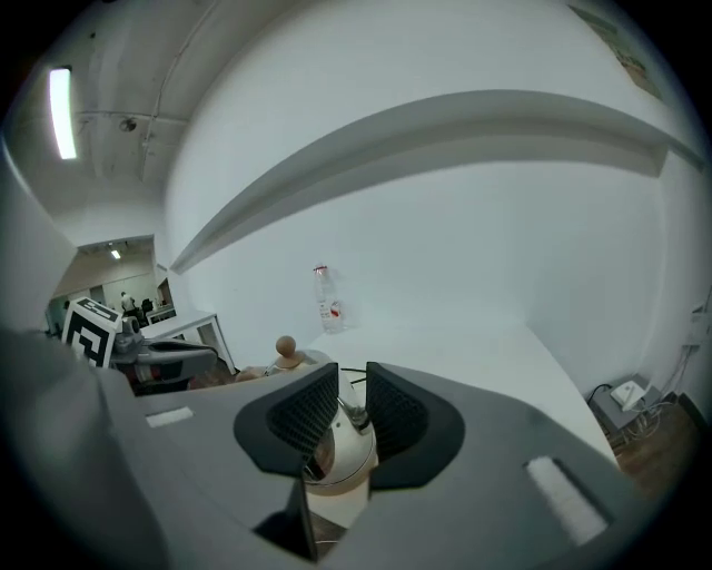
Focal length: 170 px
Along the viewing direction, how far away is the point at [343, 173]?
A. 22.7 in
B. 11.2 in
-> A
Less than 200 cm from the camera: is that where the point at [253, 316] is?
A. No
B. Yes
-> B
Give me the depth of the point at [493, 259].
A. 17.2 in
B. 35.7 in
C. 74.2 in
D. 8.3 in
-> A
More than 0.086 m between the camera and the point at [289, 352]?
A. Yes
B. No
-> A
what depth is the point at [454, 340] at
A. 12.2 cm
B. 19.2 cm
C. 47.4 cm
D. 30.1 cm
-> C
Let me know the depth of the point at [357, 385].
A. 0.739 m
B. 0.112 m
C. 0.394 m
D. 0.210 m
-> C
